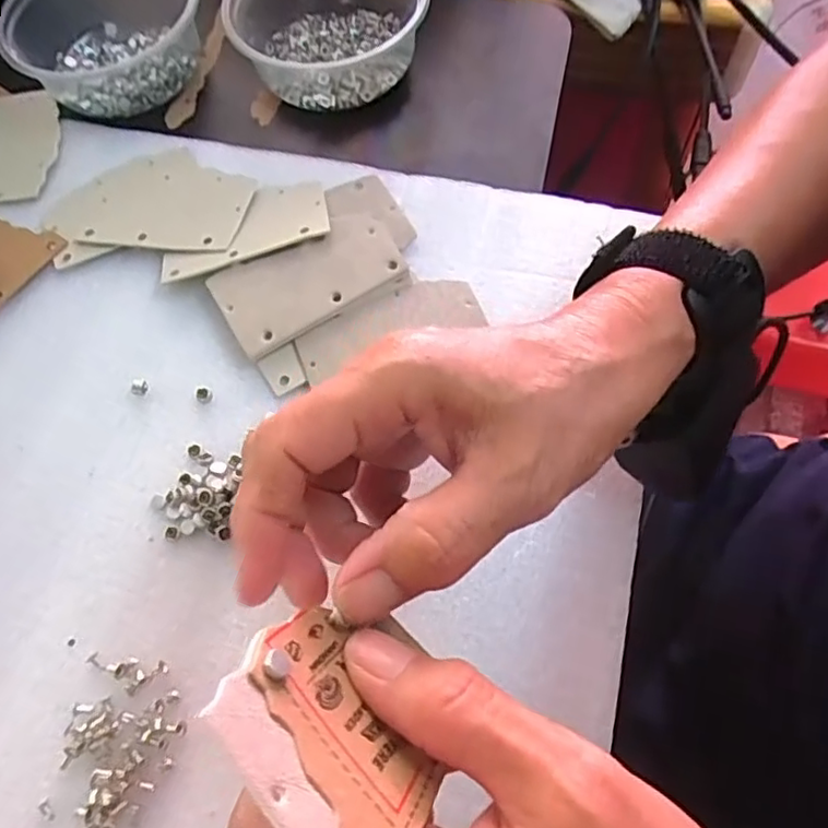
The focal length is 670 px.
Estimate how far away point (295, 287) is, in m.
0.32
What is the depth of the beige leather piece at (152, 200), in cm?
35.4
